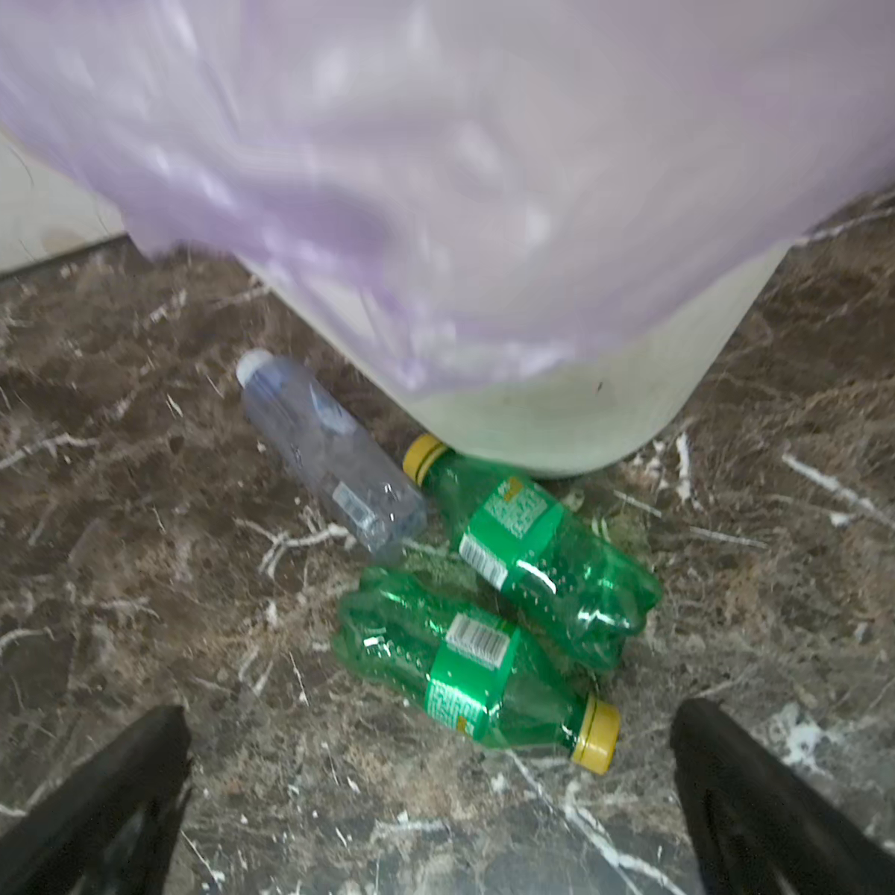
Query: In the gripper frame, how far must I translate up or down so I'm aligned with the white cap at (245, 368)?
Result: 0.036 metres down
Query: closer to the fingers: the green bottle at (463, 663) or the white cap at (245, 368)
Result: the green bottle
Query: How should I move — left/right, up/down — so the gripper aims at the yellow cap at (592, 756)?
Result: 0.082 metres to the right, then 0.151 metres down
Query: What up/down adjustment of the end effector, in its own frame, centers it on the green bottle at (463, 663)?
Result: 0.123 metres down
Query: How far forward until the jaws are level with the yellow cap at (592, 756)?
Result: 0.092 metres
